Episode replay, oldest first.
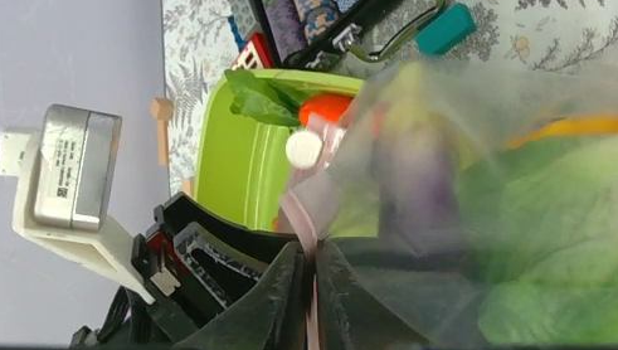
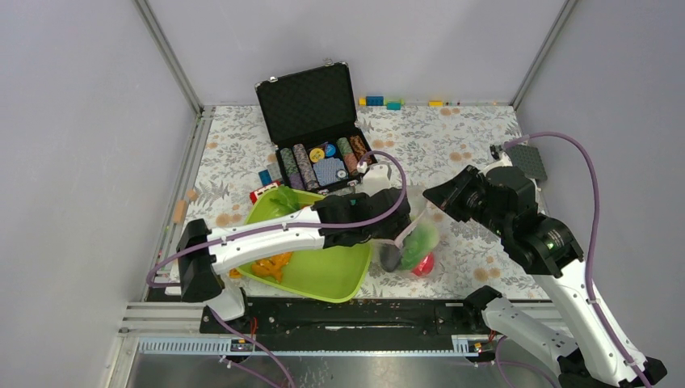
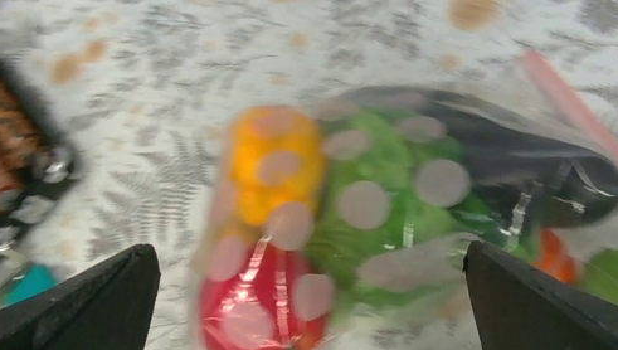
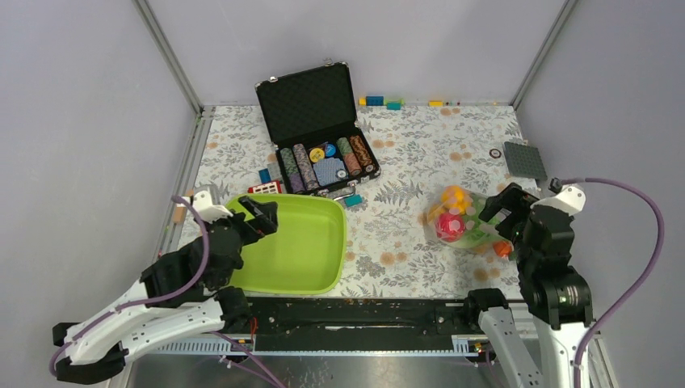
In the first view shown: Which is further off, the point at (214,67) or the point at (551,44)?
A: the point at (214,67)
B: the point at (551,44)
A: the point at (214,67)
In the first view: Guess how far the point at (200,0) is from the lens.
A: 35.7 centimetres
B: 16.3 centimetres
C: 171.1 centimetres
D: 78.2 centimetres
D: 78.2 centimetres
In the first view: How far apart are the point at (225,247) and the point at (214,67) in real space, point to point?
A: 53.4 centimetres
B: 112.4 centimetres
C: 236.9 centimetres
A: 53.4 centimetres
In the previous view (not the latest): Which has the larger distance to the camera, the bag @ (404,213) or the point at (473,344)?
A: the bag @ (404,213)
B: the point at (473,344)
B: the point at (473,344)
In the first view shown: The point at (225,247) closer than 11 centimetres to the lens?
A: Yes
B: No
B: No
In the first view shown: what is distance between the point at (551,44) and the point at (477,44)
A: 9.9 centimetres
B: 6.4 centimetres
B: 6.4 centimetres
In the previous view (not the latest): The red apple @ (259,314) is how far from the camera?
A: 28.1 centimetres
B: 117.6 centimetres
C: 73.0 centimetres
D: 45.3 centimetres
A: 28.1 centimetres
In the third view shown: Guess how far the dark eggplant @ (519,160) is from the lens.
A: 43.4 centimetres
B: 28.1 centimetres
B: 28.1 centimetres
